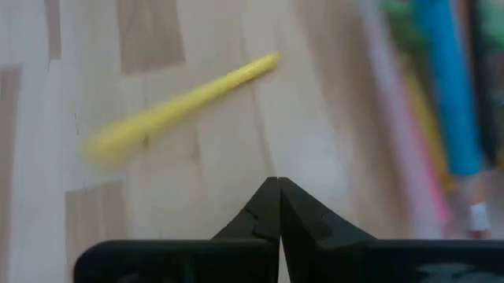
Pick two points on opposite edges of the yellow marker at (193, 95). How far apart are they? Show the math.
True size ~ 13.6 cm
Endpoints: (89, 153), (270, 54)
Size in the image = sqrt((270 - 89)**2 + (153 - 54)**2) = 206 px
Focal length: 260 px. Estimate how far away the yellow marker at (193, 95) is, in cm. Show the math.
Distance from the camera = focal length * true size / size in the image = 260 * 13.6 / 206 = 17.2 cm
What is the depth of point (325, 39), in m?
0.180
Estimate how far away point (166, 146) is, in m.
0.165
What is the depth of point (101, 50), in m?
0.183
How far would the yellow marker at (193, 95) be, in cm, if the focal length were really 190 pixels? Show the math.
Distance from the camera = focal length * true size / size in the image = 190 * 13.6 / 206 = 12.5 cm
